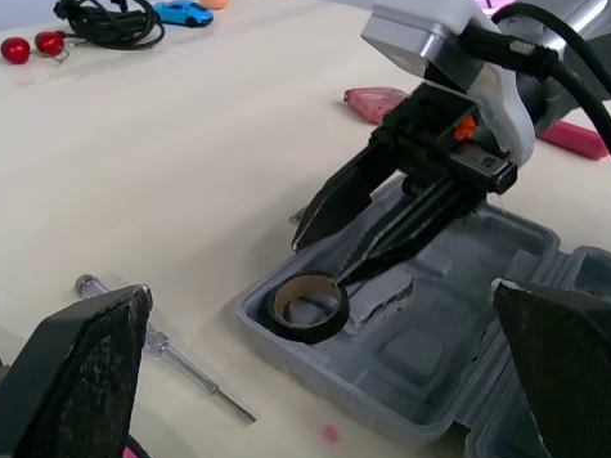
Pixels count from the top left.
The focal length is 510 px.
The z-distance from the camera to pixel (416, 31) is 191 mm.
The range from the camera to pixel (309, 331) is 253 mm.
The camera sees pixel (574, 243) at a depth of 363 mm.
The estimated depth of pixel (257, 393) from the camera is 239 mm.
